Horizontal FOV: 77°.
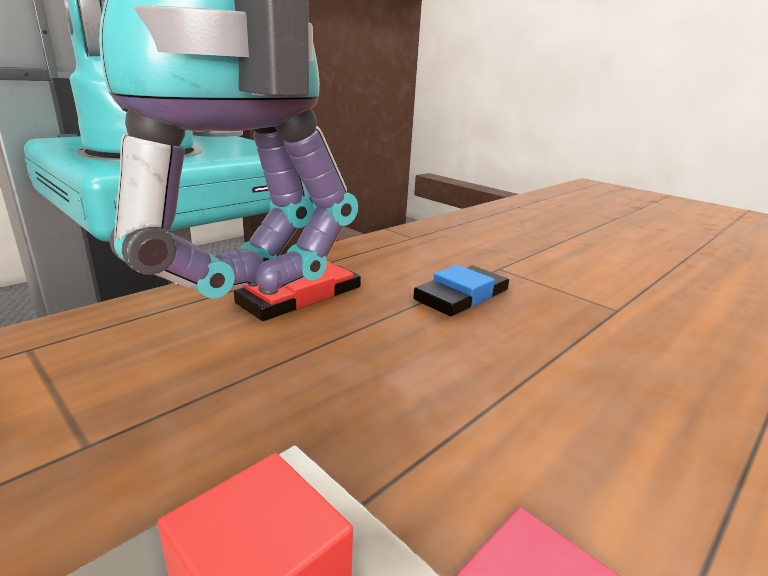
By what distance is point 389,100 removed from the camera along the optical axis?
50.12 inches

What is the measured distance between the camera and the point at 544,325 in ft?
1.486

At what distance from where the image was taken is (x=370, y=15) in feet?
3.746

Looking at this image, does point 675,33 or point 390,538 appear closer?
point 390,538

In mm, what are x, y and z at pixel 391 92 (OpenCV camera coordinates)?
(20, -515, 1269)

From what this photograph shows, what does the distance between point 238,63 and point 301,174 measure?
56 mm

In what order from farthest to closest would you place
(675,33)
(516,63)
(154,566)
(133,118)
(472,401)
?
(516,63), (675,33), (472,401), (154,566), (133,118)

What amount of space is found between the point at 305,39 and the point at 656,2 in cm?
252.0

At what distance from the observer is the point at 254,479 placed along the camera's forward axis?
0.187 m

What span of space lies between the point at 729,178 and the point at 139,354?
94.27 inches

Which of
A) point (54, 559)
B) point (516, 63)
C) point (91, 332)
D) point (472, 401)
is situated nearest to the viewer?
point (54, 559)

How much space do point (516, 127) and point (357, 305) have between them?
8.122 feet

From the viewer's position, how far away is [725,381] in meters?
0.383

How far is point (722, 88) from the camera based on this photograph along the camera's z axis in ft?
6.466

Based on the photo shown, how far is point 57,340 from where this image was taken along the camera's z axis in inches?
15.25

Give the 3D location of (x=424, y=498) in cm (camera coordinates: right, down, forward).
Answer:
(2.2, 11.5, 26.4)

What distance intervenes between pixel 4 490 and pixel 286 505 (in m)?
0.184

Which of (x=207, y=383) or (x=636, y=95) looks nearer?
(x=207, y=383)

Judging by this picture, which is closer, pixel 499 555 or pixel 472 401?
pixel 499 555

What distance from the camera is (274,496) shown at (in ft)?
0.592

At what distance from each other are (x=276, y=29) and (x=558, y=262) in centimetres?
53.6

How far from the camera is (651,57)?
2.117 metres

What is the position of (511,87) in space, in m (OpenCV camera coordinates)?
(0.691, -1.087, 2.610)
